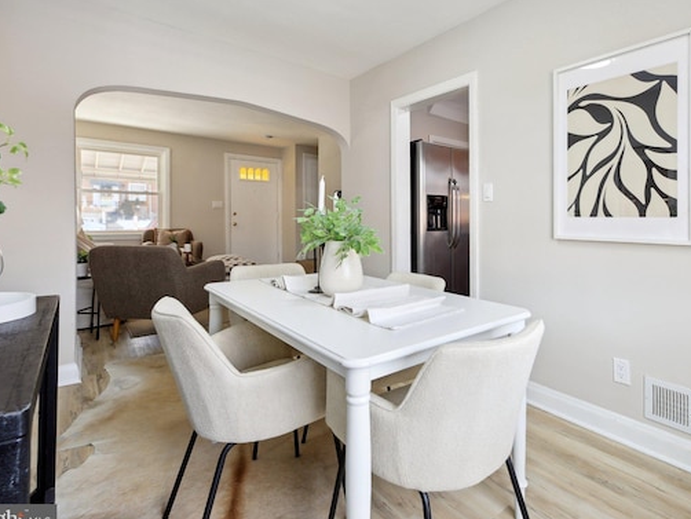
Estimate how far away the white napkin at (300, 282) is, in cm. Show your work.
Endpoints: (278, 282), (317, 281)
Real span: about 18.7 cm
Span in pixels = sqrt((317 - 278)^2 + (282 - 281)^2) = 39 px
Focal length: about 390 px
Depth = focal length * real span / span in pixels = 390 * 18.7 / 39 = 187.0 cm
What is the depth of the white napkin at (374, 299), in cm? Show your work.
Endpoints: (331, 305), (409, 292)
Real span: about 31.4 cm
Span in pixels = sqrt((409 - 331)^2 + (305 - 292)^2) = 79 px
Depth = focal length * real span / span in pixels = 390 * 31.4 / 79 = 155.0 cm
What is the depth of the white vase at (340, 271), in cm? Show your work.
Endpoints: (331, 240), (331, 296)
Real span: about 23.4 cm
Span in pixels = 296 - 240 = 56 px
Depth = focal length * real span / span in pixels = 390 * 23.4 / 56 = 163.0 cm
